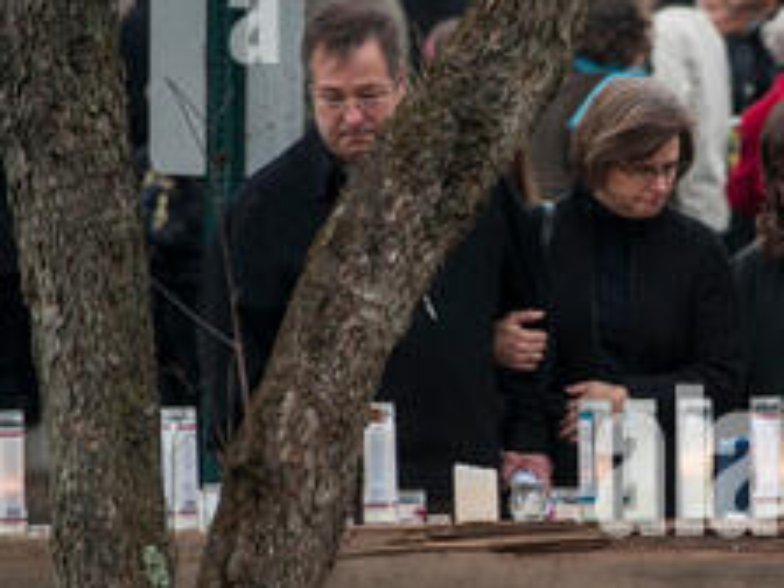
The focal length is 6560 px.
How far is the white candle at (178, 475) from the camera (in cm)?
1361.7
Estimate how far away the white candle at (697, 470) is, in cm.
1389.1
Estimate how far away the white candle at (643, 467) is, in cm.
1392.2
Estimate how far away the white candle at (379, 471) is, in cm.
1346.1
